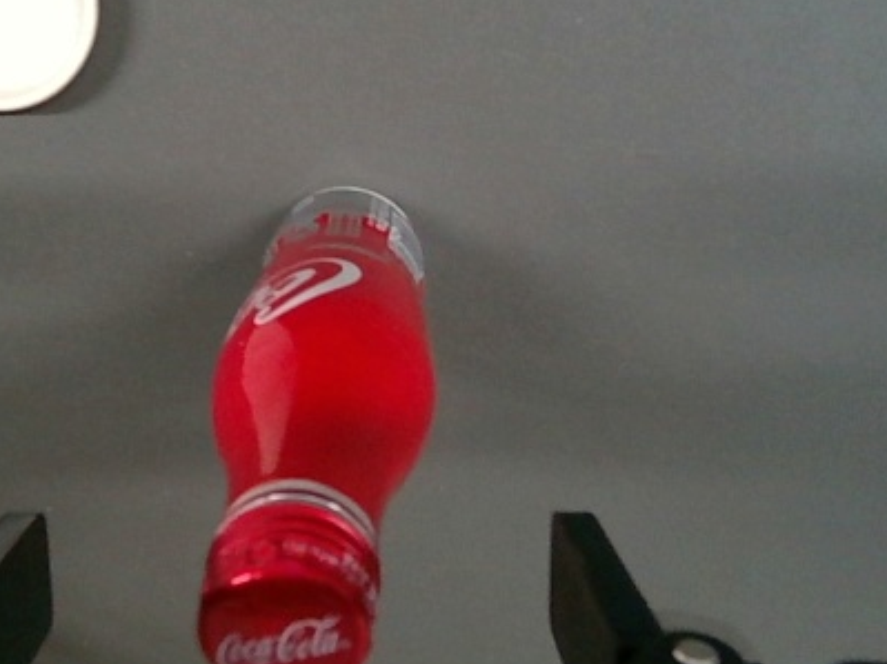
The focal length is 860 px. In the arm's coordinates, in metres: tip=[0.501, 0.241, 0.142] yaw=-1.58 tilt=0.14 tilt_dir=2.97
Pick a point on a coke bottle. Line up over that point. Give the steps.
Coke bottle: pixel (316, 447)
Going straight down, the gripper lands at: (290, 530)
Gap right in the image ~ 0.005 m
Gap up in the image ~ 0.016 m
Image right, in the arm's axes = (cos(yaw), sin(yaw)) = (cos(-1.58), sin(-1.58)) = (-0.009, -1.000)
Image up, in the arm's axes = (-sin(yaw), cos(yaw)) = (1.000, -0.009)
Move = gap right * image right + gap up * image up = 0.005 * (-0.009, -1.000) + 0.016 * (1.000, -0.009) = (0.016, -0.005) m
Target = tip + move = (0.501, 0.241) + (0.016, -0.005) = (0.517, 0.236) m
Distance to move = sqrt(0.016**2 + (-0.005)**2) = 0.017 m
Lined up before moving (within 0.02 m)? 0.017 < 0.02, so yes
